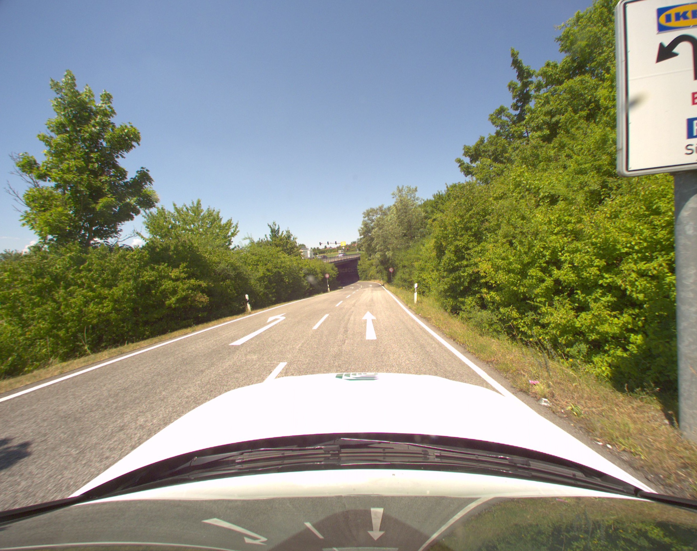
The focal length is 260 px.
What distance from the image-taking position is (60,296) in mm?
6352

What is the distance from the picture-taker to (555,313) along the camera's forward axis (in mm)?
4693

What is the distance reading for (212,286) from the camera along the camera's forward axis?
10.7m

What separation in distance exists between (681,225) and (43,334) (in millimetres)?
12152

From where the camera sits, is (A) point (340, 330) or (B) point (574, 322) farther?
(A) point (340, 330)

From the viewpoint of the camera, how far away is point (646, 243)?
3925mm

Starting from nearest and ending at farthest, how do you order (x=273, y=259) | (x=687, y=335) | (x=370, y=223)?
1. (x=687, y=335)
2. (x=273, y=259)
3. (x=370, y=223)

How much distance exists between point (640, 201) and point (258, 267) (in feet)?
58.5

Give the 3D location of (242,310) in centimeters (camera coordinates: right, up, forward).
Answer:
(-615, -199, 1443)

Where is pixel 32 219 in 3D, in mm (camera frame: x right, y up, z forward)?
(-9311, 1563, 7573)

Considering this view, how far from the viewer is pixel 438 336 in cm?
637

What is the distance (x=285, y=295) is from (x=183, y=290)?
40.4ft

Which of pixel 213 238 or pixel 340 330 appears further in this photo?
pixel 213 238

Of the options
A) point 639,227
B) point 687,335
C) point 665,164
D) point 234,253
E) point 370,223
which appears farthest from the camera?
point 370,223

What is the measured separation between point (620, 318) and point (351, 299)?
49.5ft

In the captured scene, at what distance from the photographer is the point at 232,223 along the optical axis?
1952 cm

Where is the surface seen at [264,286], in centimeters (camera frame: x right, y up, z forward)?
(-612, -82, 1802)

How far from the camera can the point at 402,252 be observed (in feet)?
83.3

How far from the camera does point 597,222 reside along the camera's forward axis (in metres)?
4.85

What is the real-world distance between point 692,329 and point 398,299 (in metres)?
12.9

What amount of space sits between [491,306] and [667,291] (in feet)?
14.8

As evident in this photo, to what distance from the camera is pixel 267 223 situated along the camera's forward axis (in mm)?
32382

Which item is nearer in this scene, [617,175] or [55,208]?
[617,175]
